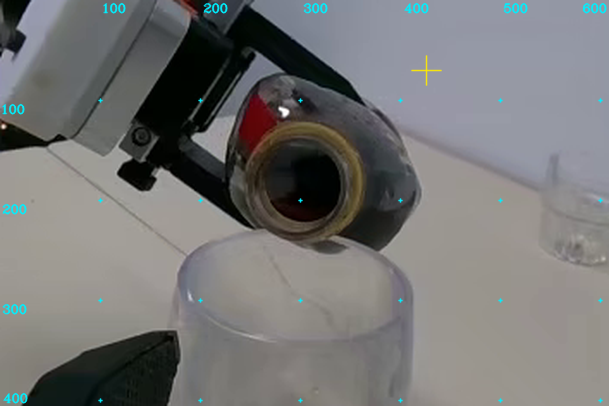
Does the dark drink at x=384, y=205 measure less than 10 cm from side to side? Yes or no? yes
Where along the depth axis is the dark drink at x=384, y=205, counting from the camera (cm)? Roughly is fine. roughly 18 cm
